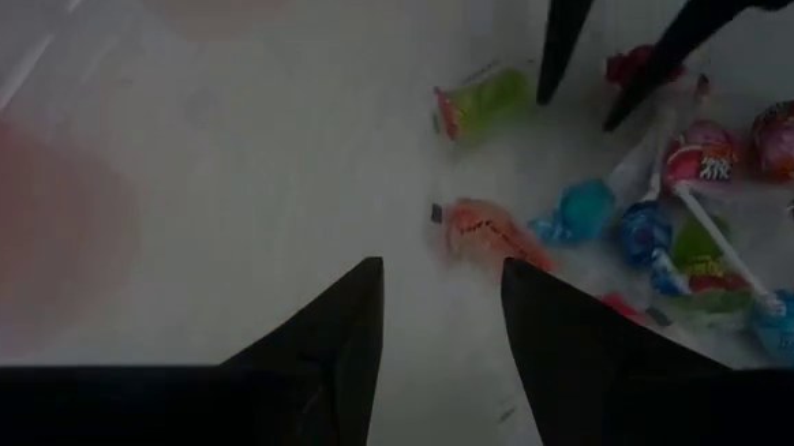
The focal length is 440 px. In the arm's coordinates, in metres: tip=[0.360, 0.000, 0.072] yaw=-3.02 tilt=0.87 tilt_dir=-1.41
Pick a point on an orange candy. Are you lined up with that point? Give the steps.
Orange candy: pixel (487, 233)
Where the gripper would land if lowered straight down: (444, 342)
Gap right in the picture: about 0.019 m
Gap up in the picture: about 0.043 m
Picture right, in the arm's axes = (cos(yaw), sin(yaw)) = (cos(-3.02), sin(-3.02)) = (-0.993, -0.121)
Picture up, in the arm's axes = (-sin(yaw), cos(yaw)) = (0.121, -0.993)
Move = gap right * picture right + gap up * picture up = 0.019 * (-0.993, -0.121) + 0.043 * (0.121, -0.993) = (-0.014, -0.045) m
Goal = tip + move = (0.360, 0.000) + (-0.014, -0.045) = (0.346, -0.045) m
Length of the move = sqrt((-0.014)^2 + (-0.045)^2) = 0.047 m
Lined up (within 0.02 m)? 0.047 >= 0.02, so no
